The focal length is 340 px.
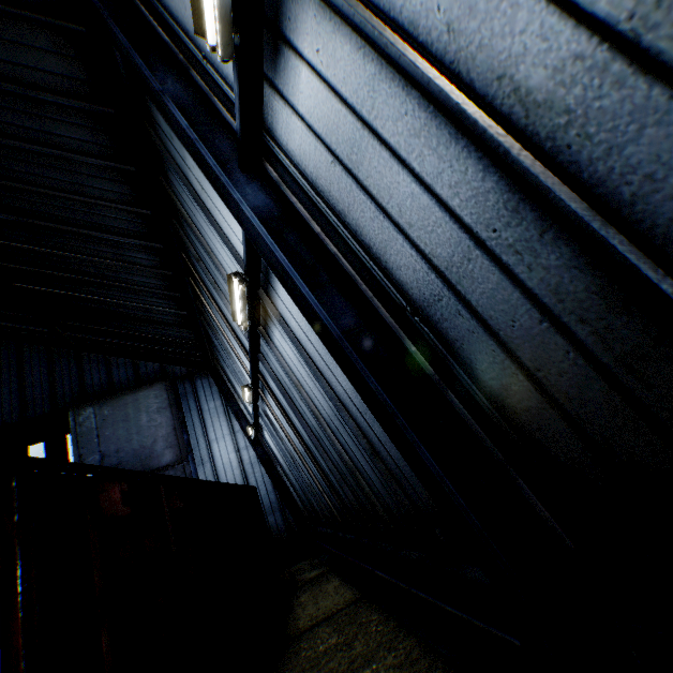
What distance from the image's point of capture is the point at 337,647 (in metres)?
6.18

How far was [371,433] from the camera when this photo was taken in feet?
16.4

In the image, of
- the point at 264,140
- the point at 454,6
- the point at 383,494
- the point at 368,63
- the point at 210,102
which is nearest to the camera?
the point at 454,6

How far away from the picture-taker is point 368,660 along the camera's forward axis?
535cm

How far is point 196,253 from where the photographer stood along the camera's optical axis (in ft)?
31.4

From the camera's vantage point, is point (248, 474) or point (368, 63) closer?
point (368, 63)

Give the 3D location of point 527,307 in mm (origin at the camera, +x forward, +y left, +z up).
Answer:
(2039, -1142, 176)

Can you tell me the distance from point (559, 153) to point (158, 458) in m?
19.1

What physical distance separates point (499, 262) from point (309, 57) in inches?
82.8

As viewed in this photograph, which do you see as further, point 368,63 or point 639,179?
point 368,63

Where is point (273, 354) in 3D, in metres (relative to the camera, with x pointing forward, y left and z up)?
(7.16, 1.31, -0.37)

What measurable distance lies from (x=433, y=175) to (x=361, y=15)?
3.19 ft

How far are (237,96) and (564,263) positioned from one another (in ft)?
10.3

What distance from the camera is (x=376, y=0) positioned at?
1.94m

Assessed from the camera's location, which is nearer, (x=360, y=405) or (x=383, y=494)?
(x=360, y=405)

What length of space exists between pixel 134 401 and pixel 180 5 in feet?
57.6

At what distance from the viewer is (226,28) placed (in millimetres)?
2536

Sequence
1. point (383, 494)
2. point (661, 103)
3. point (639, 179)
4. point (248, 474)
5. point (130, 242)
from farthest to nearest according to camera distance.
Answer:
point (248, 474) → point (130, 242) → point (383, 494) → point (639, 179) → point (661, 103)

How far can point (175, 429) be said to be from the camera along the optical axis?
56.8 feet

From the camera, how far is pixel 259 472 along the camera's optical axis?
17679mm

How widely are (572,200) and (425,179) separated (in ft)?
3.02

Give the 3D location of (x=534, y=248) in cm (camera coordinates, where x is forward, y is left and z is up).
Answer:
(185, -107, 48)

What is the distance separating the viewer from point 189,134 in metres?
3.81
